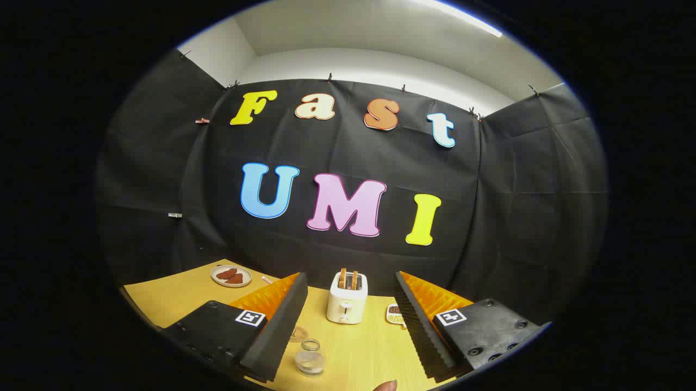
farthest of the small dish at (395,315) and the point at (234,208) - The point at (234,208).
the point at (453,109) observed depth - 904 millimeters.
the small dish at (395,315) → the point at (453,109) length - 1364 millimeters.
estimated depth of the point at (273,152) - 819 millimeters.
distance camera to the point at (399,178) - 850 millimeters.
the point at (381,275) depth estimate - 816 millimeters.
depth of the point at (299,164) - 823 millimeters.
